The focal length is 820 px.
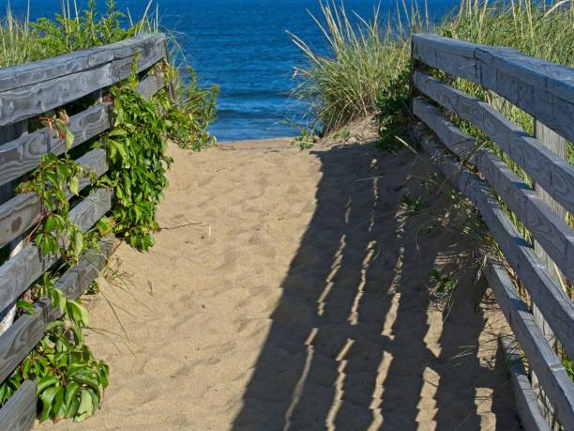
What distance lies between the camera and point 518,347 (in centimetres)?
381

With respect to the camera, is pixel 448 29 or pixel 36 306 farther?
pixel 448 29

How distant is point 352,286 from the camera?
208 inches

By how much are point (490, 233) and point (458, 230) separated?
2.07 ft

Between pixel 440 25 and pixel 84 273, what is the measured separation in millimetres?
5526

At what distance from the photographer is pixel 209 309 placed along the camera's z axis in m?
5.03

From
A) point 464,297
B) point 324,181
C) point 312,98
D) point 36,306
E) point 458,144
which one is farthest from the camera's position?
point 312,98

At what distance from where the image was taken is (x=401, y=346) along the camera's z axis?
4.41m

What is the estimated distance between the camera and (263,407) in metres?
3.89

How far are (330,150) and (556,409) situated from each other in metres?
5.82

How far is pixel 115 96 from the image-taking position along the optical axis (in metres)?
5.26

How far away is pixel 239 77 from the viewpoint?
26.4 metres

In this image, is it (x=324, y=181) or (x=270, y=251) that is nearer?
(x=270, y=251)

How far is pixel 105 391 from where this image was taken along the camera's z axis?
4.04 metres

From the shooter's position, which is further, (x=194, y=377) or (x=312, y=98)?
(x=312, y=98)

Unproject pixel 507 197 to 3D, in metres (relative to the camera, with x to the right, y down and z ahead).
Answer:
(1.06, -0.09, 3.95)

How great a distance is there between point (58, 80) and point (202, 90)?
15.8 ft

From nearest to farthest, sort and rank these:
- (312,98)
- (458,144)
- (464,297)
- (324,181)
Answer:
(464,297), (458,144), (324,181), (312,98)

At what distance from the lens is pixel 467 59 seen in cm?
503

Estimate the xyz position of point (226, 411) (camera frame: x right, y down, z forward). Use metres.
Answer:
(-0.29, 0.93, 3.88)

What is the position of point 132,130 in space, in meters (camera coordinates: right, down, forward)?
(-1.00, -0.55, 5.34)

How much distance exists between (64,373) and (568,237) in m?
2.32

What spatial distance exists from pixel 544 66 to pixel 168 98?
4.91 meters
